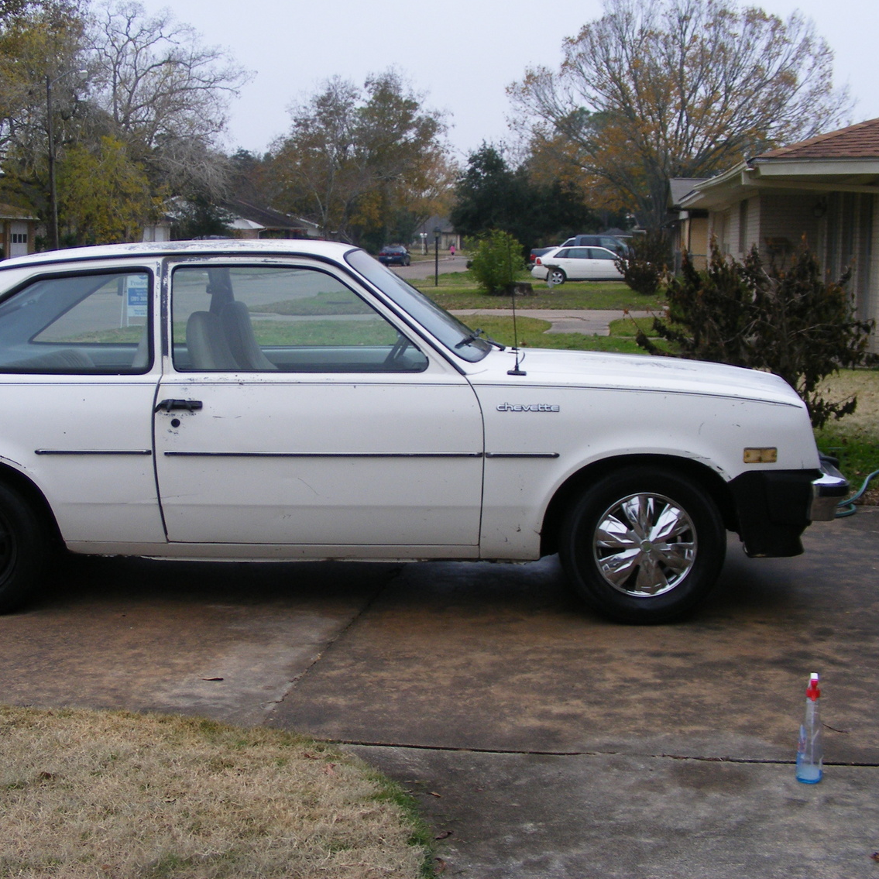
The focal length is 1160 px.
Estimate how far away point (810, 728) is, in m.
3.584
